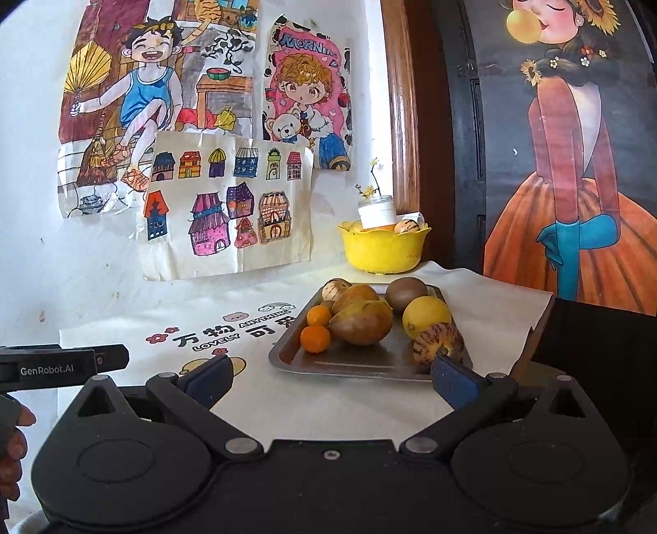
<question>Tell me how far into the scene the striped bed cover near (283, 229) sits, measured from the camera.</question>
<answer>Striped bed cover not visible.</answer>
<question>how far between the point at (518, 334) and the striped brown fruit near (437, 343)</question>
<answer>14.7 centimetres.</answer>
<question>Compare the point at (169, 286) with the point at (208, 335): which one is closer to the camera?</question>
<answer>The point at (208, 335).</answer>
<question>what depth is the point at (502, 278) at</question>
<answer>81.8 centimetres.</answer>
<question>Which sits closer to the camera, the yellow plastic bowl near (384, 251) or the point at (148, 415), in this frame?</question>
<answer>The point at (148, 415).</answer>
